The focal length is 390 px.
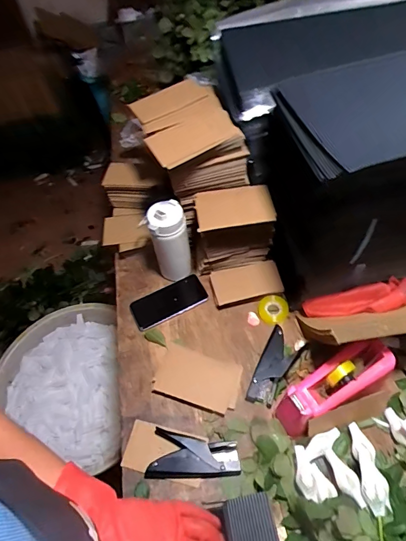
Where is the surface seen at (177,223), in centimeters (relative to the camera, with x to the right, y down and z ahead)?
(-4.8, -8.6, 71.8)

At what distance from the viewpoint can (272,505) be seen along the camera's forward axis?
0.59 m

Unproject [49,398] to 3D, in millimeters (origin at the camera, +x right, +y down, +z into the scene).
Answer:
(-494, 412, 1251)

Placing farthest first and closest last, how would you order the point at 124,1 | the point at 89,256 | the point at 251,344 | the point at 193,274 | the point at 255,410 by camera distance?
the point at 124,1 > the point at 89,256 > the point at 193,274 > the point at 251,344 > the point at 255,410

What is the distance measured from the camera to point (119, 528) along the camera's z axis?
423mm

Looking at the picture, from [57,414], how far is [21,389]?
150 mm

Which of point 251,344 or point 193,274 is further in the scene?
point 193,274

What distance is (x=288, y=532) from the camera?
0.56m

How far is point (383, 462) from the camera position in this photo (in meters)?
0.62

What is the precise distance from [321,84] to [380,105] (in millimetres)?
114

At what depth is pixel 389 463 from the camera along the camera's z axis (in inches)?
24.28

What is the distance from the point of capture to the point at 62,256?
2010 millimetres

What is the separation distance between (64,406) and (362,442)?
948 millimetres

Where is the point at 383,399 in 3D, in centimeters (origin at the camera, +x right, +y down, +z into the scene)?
(30.7, 22.0, 66.2)

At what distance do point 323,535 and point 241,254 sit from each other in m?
0.50

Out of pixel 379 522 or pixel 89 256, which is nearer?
pixel 379 522

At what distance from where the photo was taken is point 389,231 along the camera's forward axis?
600 millimetres

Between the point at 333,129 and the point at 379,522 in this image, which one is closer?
the point at 379,522

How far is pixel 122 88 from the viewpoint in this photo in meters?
1.44

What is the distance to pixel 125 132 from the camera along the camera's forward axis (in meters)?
1.00

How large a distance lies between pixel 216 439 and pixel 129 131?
29.29 inches

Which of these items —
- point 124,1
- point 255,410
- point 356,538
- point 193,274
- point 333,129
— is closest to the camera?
point 356,538

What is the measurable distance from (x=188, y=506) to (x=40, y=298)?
1437 millimetres
